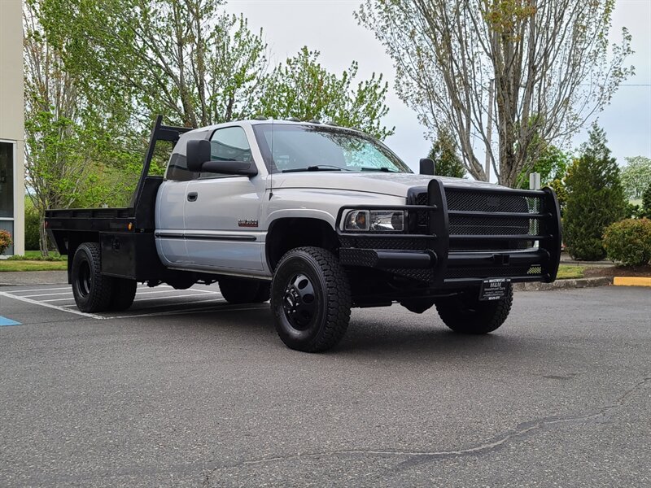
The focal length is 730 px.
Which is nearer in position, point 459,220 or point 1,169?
point 459,220

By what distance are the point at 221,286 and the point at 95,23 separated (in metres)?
12.0

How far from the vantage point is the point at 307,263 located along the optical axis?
236 inches

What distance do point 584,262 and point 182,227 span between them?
1669 centimetres

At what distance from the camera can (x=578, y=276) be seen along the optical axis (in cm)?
1452

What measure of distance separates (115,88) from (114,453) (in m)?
18.1

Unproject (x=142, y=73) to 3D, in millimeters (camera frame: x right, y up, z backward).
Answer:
(-4957, 4626, -19875)

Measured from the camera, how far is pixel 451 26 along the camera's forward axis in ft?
50.3

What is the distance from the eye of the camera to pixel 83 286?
9359mm

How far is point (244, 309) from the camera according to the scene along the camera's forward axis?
969cm

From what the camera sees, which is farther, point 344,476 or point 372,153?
point 372,153

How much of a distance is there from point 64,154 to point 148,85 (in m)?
3.48

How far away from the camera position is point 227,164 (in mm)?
6730

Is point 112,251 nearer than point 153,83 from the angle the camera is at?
Yes

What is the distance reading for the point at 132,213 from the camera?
830 centimetres

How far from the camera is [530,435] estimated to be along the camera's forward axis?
3842mm

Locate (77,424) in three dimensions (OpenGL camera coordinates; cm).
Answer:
(-136, -99, -402)

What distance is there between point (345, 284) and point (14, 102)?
57.0 feet

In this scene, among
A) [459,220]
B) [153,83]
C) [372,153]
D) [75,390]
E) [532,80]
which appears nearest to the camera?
[75,390]

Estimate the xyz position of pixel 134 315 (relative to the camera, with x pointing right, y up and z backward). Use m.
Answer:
(-2.31, -0.87, -8.88)

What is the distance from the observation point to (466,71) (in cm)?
1552

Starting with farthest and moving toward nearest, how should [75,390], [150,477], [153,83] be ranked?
[153,83], [75,390], [150,477]

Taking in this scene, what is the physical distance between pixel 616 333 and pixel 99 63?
16.1 m
